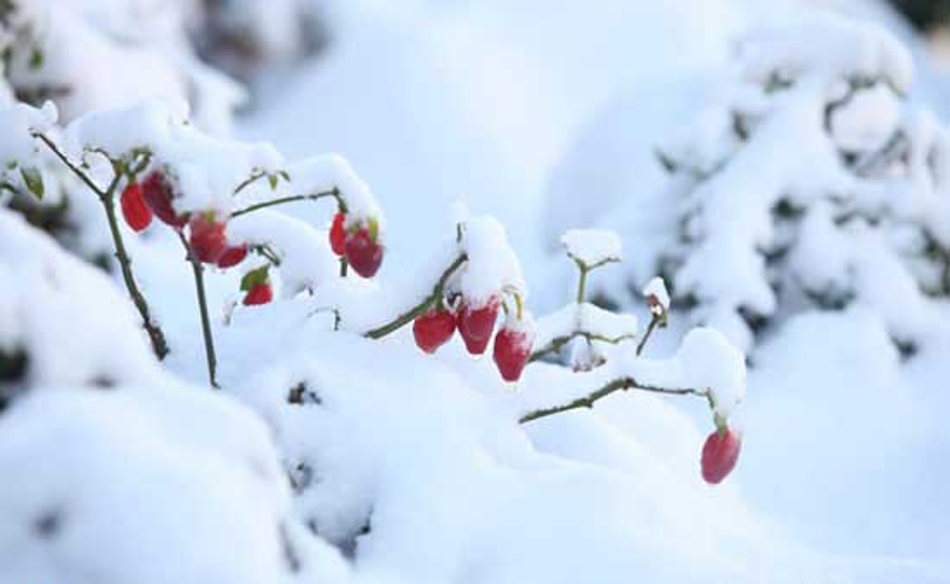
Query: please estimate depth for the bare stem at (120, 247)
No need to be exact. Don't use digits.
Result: Seventy centimetres.
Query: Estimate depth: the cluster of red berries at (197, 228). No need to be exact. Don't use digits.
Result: Sixty-five centimetres.
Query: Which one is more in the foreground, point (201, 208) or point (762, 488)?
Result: Point (201, 208).
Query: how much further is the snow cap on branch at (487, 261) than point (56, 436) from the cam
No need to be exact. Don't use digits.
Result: Sixteen centimetres.
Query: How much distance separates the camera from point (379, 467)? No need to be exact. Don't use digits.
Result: Sixty-nine centimetres.
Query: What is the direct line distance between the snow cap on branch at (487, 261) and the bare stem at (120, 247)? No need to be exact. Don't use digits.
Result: Fifteen centimetres.
